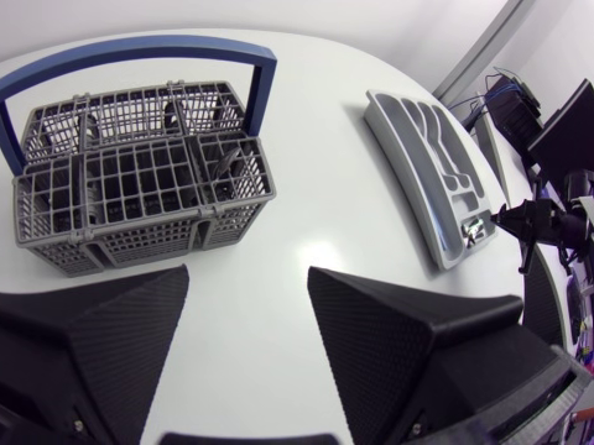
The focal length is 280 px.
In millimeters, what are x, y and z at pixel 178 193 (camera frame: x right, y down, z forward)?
(-88, -21, 195)

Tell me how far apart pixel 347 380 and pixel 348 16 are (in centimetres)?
84.7

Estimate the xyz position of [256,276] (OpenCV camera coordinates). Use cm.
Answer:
(-4.6, 6.3, 32.0)

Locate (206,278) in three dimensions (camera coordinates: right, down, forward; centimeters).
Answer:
(-9.9, 6.4, 29.5)

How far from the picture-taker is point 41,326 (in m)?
0.03

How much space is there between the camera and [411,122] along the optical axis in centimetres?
51.1

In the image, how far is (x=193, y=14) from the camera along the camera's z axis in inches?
17.92

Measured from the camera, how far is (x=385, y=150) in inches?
19.74

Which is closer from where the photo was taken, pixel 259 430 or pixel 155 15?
pixel 259 430

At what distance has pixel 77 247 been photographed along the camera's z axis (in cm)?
17.6

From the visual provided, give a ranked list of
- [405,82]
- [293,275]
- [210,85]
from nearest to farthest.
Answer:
[210,85], [293,275], [405,82]

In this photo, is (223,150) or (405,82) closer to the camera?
(223,150)

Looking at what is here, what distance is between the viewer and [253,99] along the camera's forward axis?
0.685 feet

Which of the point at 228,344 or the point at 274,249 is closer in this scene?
the point at 228,344

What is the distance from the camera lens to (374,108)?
0.49m

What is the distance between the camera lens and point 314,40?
2.058 feet

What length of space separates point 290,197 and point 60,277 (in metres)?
0.31

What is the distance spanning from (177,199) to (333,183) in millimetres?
274

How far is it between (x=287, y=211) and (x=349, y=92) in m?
0.36

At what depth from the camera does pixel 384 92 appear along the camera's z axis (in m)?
0.51

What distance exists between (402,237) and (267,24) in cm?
58.0

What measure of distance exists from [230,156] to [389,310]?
0.595ft

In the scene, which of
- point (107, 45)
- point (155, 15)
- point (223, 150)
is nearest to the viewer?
point (107, 45)
